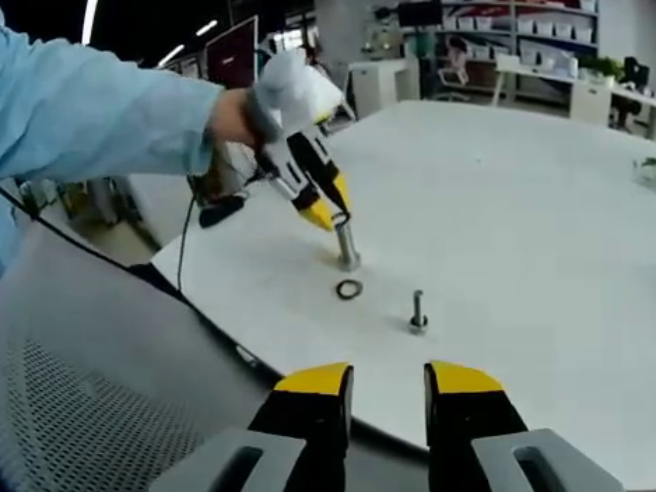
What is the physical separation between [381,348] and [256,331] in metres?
0.156

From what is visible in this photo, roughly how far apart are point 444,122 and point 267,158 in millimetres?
797

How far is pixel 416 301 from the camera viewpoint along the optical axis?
0.911ft

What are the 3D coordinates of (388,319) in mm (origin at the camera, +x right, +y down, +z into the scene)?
(67, 84, 328)

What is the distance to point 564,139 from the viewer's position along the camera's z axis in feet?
2.090

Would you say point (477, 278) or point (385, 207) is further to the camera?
point (385, 207)

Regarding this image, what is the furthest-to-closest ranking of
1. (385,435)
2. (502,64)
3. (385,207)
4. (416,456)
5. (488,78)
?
1. (488,78)
2. (502,64)
3. (385,207)
4. (385,435)
5. (416,456)

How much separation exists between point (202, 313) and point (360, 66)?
12.998ft

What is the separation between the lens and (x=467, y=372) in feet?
0.303

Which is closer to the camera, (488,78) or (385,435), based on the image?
(385,435)

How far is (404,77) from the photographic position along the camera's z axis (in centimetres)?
379.2

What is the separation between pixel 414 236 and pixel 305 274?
171mm

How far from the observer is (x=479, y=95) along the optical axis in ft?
13.579

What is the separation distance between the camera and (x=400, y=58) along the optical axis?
4.101 m

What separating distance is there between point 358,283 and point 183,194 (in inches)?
93.67

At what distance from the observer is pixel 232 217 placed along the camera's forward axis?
0.616m

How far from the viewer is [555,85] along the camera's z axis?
323.5 centimetres

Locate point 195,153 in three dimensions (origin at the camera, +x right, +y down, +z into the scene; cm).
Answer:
(-14.6, -9.6, 28.6)

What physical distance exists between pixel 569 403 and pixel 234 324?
15.72 inches

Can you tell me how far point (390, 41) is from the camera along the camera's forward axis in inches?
165.34

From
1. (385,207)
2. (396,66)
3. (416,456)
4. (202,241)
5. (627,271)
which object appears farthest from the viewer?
(396,66)

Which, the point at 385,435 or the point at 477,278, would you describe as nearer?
the point at 385,435

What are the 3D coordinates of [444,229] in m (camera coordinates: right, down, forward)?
(0.177, -0.024, 0.431)
